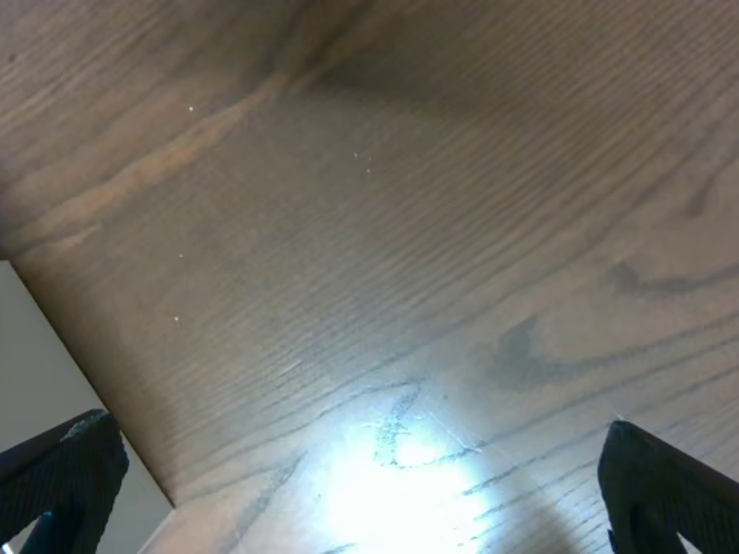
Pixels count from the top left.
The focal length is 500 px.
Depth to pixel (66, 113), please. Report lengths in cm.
Roughly 29.0cm from the viewpoint.
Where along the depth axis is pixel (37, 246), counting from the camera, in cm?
About 29.7cm from the camera.
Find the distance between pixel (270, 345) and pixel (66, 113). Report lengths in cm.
I get 18.4cm.
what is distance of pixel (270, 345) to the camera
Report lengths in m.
0.294m or so.
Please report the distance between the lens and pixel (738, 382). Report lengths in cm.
That's 28.2cm.
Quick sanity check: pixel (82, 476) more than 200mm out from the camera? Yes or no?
No.
